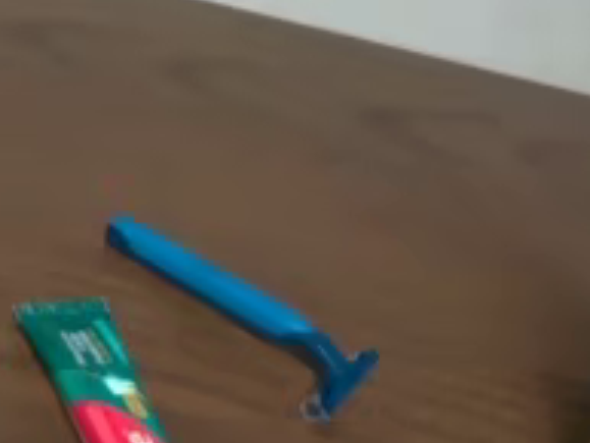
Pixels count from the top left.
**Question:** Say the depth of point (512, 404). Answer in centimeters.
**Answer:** about 40 centimeters

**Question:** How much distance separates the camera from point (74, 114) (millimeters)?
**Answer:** about 460 millimeters

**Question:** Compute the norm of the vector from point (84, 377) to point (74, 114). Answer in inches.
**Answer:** about 7 inches

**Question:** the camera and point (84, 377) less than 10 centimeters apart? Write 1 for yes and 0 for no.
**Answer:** 0

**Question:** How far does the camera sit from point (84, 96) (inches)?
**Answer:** about 19 inches

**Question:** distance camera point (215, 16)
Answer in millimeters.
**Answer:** about 596 millimeters

